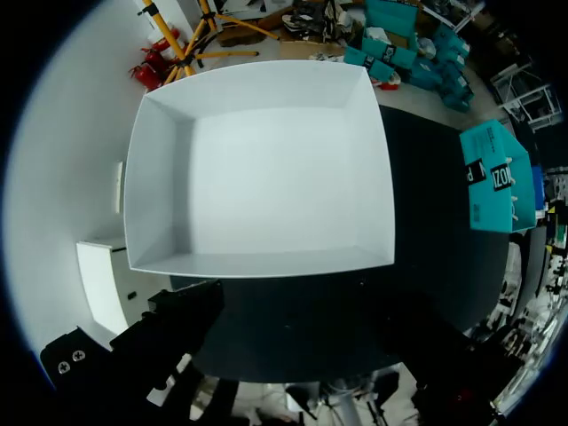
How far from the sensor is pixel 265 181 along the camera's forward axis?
343mm

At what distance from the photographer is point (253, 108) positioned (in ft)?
1.10

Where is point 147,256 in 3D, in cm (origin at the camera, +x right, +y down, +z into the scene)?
(-24.3, 6.5, 25.2)

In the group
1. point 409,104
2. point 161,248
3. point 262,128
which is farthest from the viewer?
point 409,104

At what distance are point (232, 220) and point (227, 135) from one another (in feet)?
0.57

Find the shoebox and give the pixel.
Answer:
[497,177]

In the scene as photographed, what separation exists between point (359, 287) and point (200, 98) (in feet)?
1.59

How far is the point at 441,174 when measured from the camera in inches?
13.58

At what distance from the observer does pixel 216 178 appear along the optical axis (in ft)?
1.12

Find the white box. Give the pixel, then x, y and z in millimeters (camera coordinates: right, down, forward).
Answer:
(258, 160), at (-57, -111, 342)

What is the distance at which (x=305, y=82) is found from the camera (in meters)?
0.26

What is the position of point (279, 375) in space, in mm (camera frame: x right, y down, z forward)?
(-25, 396, 348)

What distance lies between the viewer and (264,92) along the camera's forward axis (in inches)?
11.18

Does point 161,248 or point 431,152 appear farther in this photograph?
point 431,152

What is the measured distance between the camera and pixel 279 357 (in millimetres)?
348

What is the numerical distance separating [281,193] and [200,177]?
0.17 metres

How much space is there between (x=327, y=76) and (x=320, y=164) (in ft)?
0.55

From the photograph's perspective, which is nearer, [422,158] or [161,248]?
[161,248]

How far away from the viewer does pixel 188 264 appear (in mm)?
252
